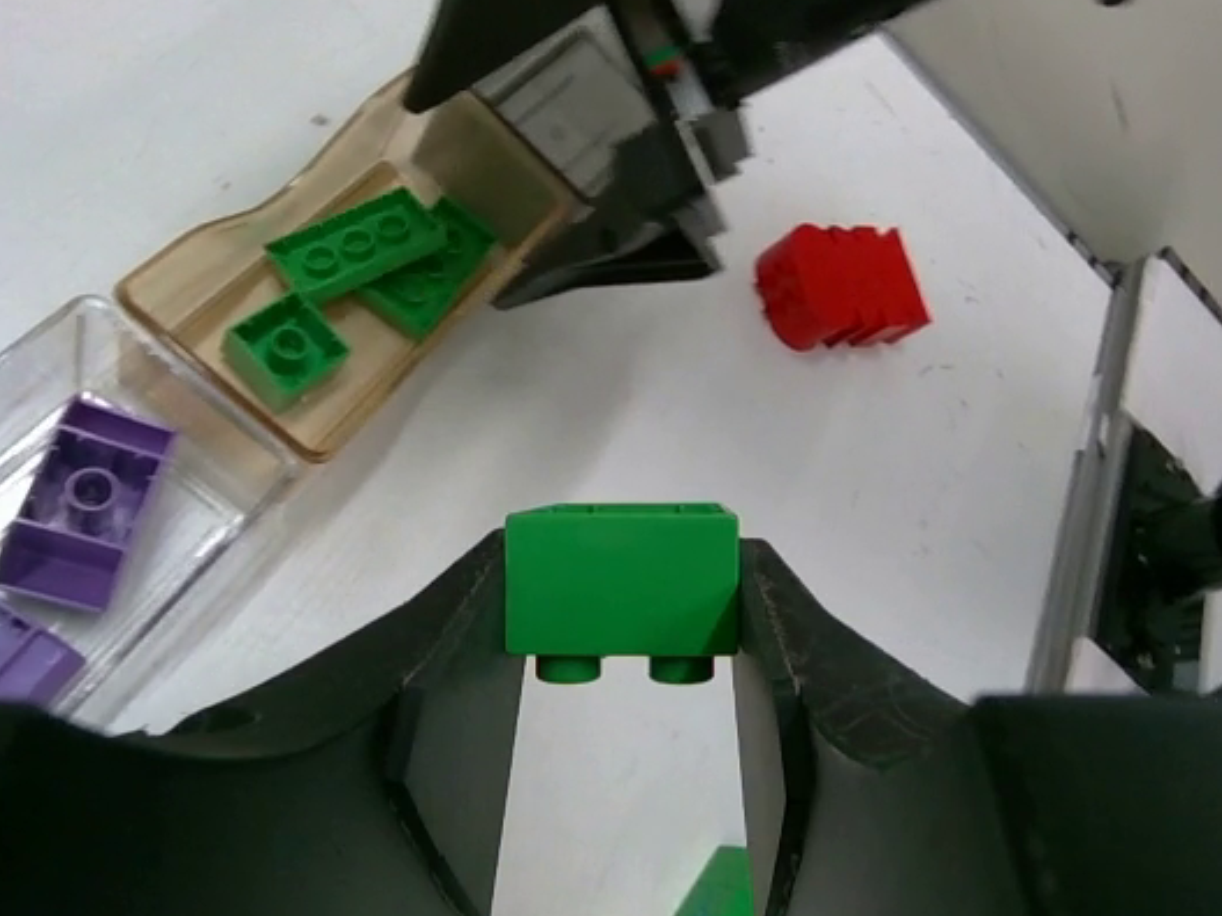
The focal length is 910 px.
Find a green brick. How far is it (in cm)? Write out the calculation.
Position in the image: (342, 253)
Opposite edges: (284, 278), (431, 215)
Apparent span = sqrt((431 - 284)**2 + (278 - 215)**2) = 160 px
True span ~ 6.6 cm
Distance = focal length * true span / apparent span = 910 * 6.6 / 160 = 37.5 cm
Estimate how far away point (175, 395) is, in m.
0.33
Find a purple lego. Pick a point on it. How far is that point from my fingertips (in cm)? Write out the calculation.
Where the fingertips would meet: pixel (629, 556), depth ~ 14.9 cm
Purple lego: pixel (63, 550), depth ~ 26.4 cm
Ahead = object depth - fingertip depth = 26.4 - 14.9 = 11.5 cm
Right of the fingertips ~ -17.0 cm
Down from the fingertips ~ 1.2 cm
Distance = sqrt(ahead**2 + right**2 + down**2) = sqrt(11.5**2 + (-17.0)**2 + 1.2**2) = 20.6 cm
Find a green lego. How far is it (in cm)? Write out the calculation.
Position in the image: (611, 578)
Opposite edges: (622, 506), (622, 655)
Apparent span = 655 - 506 = 149 px
True span ~ 2.1 cm
Distance = focal length * true span / apparent span = 910 * 2.1 / 149 = 12.8 cm
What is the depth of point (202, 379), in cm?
27.7
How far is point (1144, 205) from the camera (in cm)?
77.3
